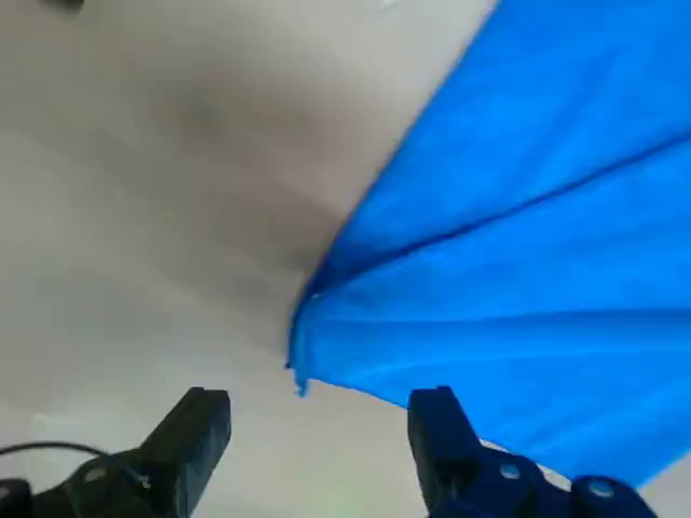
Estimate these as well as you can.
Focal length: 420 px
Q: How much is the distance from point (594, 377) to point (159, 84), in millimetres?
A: I get 351 millimetres.
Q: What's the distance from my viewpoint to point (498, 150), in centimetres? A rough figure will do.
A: 23 centimetres from the camera.
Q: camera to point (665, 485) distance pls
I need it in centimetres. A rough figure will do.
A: Its depth is about 38 centimetres.
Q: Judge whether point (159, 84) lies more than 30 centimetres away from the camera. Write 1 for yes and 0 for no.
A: 0
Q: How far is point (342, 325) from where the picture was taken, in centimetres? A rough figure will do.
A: Approximately 29 centimetres.
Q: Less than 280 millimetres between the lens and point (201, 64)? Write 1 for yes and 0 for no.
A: 1
